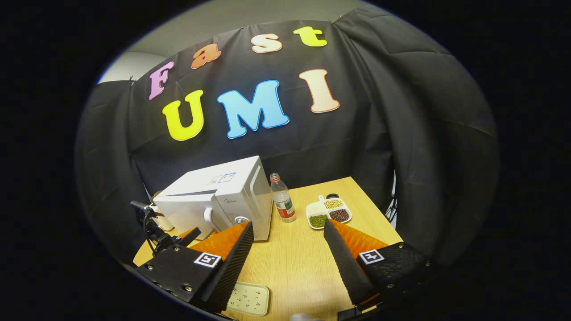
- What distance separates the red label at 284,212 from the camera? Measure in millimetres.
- approximately 477 mm
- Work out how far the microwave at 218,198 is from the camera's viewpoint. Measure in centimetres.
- approximately 33.5 cm
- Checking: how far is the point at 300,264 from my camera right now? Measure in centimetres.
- approximately 30.4 cm
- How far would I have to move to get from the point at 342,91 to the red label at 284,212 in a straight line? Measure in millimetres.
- approximately 735 mm
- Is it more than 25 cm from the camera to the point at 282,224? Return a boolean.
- true
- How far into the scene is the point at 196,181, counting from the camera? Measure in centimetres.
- approximately 45.0 cm
